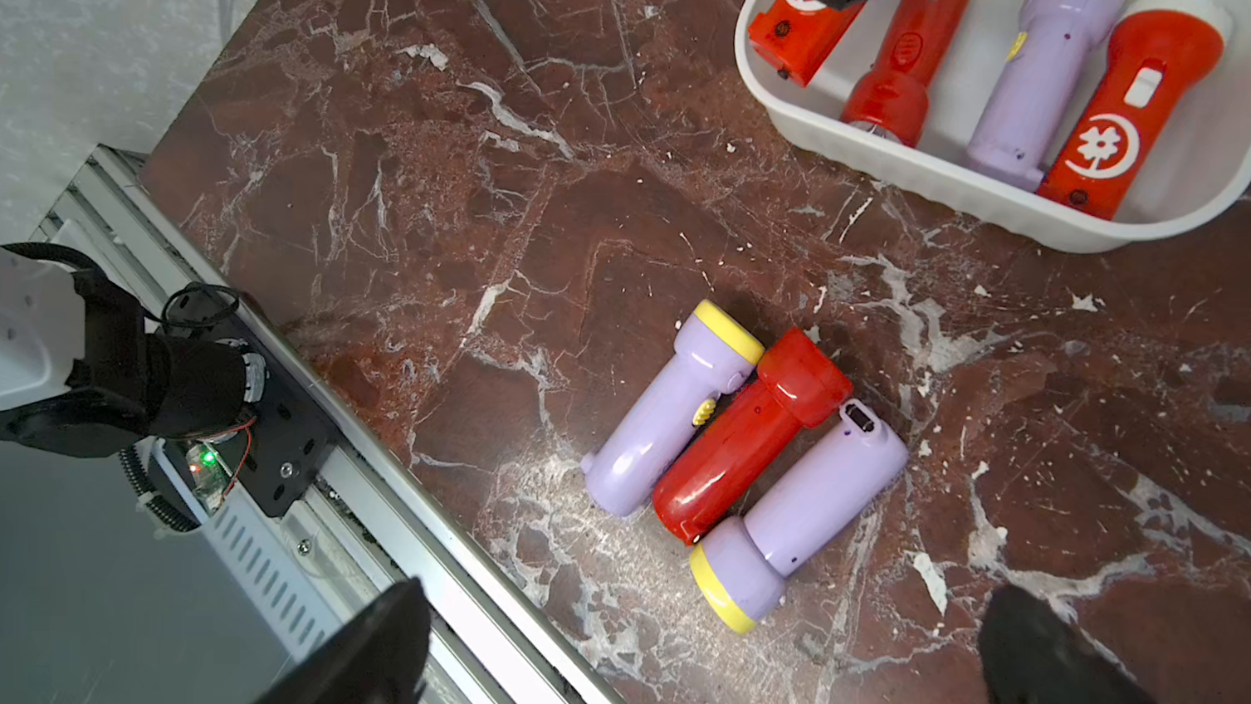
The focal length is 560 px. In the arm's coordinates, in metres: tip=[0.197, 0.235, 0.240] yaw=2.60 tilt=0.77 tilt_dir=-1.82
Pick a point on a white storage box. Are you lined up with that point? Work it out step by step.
White storage box: pixel (955, 193)
Going straight down, the gripper lands at: (807, 505)
Offset right in the picture ≈ 0.083 m
Offset up in the picture ≈ 0.146 m
Picture right, in the arm's axes = (cos(yaw), sin(yaw)) = (cos(2.60), sin(2.60)) = (-0.857, 0.516)
Picture up, in the arm's axes = (-sin(yaw), cos(yaw)) = (-0.516, -0.857)
Move = offset right * picture right + offset up * picture up = 0.083 * (-0.857, 0.516) + 0.146 * (-0.516, -0.857) = (-0.146, -0.082) m
Goal = tip + move = (0.197, 0.235) + (-0.146, -0.082) = (0.051, 0.153) m
Length of the move = sqrt((-0.146)^2 + (-0.082)^2) = 0.167 m
Lined up (within 0.02 m)? 0.167 >= 0.02, so no
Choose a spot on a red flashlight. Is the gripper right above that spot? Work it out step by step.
Red flashlight: pixel (914, 47)
Going straight down, the gripper lands at: (807, 505)
Offset right in the picture ≈ 0.070 m
Offset up in the picture ≈ 0.224 m
Picture right, in the arm's axes = (cos(yaw), sin(yaw)) = (cos(2.60), sin(2.60)) = (-0.857, 0.516)
Picture up, in the arm's axes = (-sin(yaw), cos(yaw)) = (-0.516, -0.857)
Move = offset right * picture right + offset up * picture up = 0.070 * (-0.857, 0.516) + 0.224 * (-0.516, -0.857) = (-0.176, -0.156) m
Goal = tip + move = (0.197, 0.235) + (-0.176, -0.156) = (0.021, 0.079) m
Length of the move = sqrt((-0.176)^2 + (-0.156)^2) = 0.235 m
Lined up (within 0.02 m)? 0.235 >= 0.02, so no
